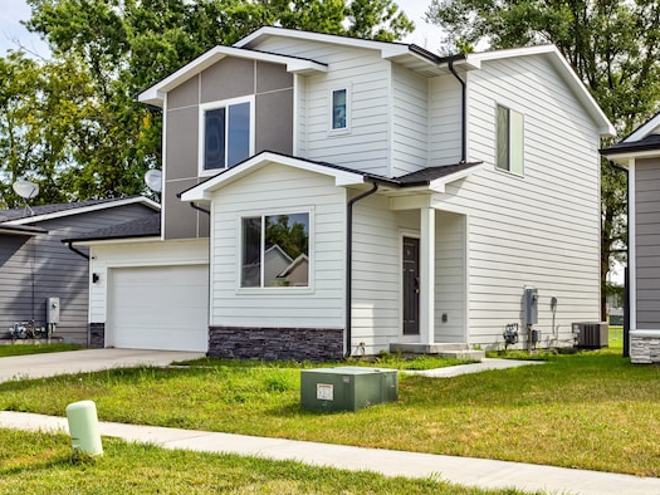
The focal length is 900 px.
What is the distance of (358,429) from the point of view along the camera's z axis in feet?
30.2

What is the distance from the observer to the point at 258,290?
17.0 metres

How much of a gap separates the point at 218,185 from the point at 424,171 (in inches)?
160

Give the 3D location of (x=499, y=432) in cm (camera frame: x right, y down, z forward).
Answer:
(166, 181, 880)

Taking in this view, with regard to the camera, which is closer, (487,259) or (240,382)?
(240,382)

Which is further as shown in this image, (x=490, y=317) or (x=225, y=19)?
(x=225, y=19)

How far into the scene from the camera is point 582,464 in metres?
7.44

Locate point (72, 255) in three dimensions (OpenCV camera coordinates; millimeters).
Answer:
(-7698, 244, 26792)

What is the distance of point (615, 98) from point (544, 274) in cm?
1116

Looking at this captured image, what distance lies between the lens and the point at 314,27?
1269 inches

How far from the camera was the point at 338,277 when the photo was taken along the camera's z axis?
15.9 m

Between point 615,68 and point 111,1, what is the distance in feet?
62.0

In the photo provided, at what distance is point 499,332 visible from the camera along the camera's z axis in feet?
61.6

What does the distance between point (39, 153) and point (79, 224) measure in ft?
57.3

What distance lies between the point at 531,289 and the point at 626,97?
12.5 meters

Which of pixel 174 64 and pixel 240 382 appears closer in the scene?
pixel 240 382

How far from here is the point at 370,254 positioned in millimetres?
16473

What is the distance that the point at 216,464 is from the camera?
746 centimetres

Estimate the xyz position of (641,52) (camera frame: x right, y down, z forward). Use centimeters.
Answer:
(1050, -658, 3028)

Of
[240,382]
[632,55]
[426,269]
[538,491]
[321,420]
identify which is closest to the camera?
[538,491]

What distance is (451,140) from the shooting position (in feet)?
59.7

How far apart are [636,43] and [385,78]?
1542cm

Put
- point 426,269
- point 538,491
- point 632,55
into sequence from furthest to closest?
point 632,55
point 426,269
point 538,491
